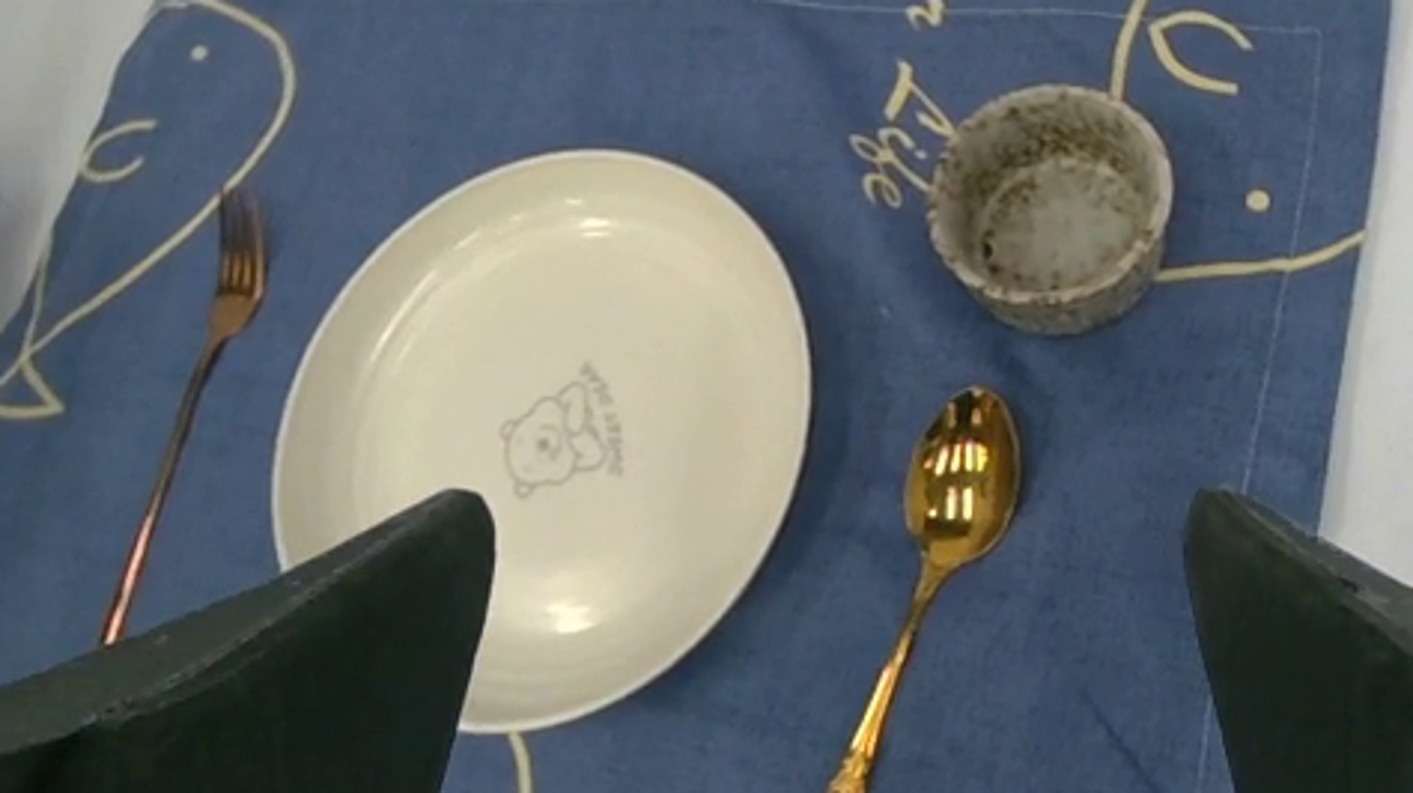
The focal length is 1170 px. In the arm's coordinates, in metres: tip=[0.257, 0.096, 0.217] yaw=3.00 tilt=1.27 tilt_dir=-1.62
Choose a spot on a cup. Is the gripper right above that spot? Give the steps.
Cup: pixel (1047, 204)
Going straight down, the gripper lands at: (1052, 689)
Gap right in the picture ≈ 0.008 m
Gap up in the picture ≈ 0.153 m
Picture right, in the arm's axes = (cos(yaw), sin(yaw)) = (cos(3.00), sin(3.00)) = (-0.990, 0.141)
Picture up, in the arm's axes = (-sin(yaw), cos(yaw)) = (-0.141, -0.990)
Move = gap right × picture right + gap up × picture up = 0.008 × (-0.990, 0.141) + 0.153 × (-0.141, -0.990) = (-0.029, -0.150) m
New position = tip + move = (0.257, 0.096) + (-0.029, -0.150) = (0.228, -0.054) m
Distance to move = √((-0.029)² + (-0.150)²) = 0.153 m
Lined up (within 0.02 m)? 0.153 ≥ 0.02, so no
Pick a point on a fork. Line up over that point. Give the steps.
Fork: pixel (180, 430)
Going straight down, the gripper lands at: (1052, 689)
Gap right in the picture ≈ -0.338 m
Gap up in the picture ≈ 0.108 m
Picture right, in the arm's axes = (cos(yaw), sin(yaw)) = (cos(3.00), sin(3.00)) = (-0.990, 0.141)
Picture up, in the arm's axes = (-sin(yaw), cos(yaw)) = (-0.141, -0.990)
Move = gap right × picture right + gap up × picture up = -0.338 × (-0.990, 0.141) + 0.108 × (-0.141, -0.990) = (0.319, -0.155) m
New position = tip + move = (0.257, 0.096) + (0.319, -0.155) = (0.576, -0.059) m
Distance to move = √(0.319² + (-0.155)²) = 0.355 m
Lined up to begin with (within 0.02 m)? 0.355 ≥ 0.02, so no
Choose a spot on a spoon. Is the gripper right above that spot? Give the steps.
Spoon: pixel (901, 672)
Going straight down, the gripper lands at: (1052, 689)
Gap right in the picture ≈ -0.044 m
Gap up in the picture ≈ 0.007 m
Picture right, in the arm's axes = (cos(yaw), sin(yaw)) = (cos(3.00), sin(3.00)) = (-0.990, 0.141)
Picture up, in the arm's axes = (-sin(yaw), cos(yaw)) = (-0.141, -0.990)
Move = gap right × picture right + gap up × picture up = -0.044 × (-0.990, 0.141) + 0.007 × (-0.141, -0.990) = (0.043, -0.013) m
New position = tip + move = (0.257, 0.096) + (0.043, -0.013) = (0.300, 0.083) m
Distance to move = √(0.043² + (-0.013)²) = 0.045 m
Lined up (within 0.02 m)? 0.045 ≥ 0.02, so no
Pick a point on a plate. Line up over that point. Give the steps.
Plate: pixel (544, 433)
Going straight down, the gripper lands at: (1052, 689)
Gap right in the picture ≈ -0.172 m
Gap up in the picture ≈ 0.092 m
Picture right, in the arm's axes = (cos(yaw), sin(yaw)) = (cos(3.00), sin(3.00)) = (-0.990, 0.141)
Picture up, in the arm's axes = (-sin(yaw), cos(yaw)) = (-0.141, -0.990)
Move = gap right × picture right + gap up × picture up = -0.172 × (-0.990, 0.141) + 0.092 × (-0.141, -0.990) = (0.157, -0.115) m
New position = tip + move = (0.257, 0.096) + (0.157, -0.115) = (0.414, -0.019) m
Distance to move = √(0.157² + (-0.115)²) = 0.195 m
Lined up to begin with (within 0.02 m)? 0.195 ≥ 0.02, so no
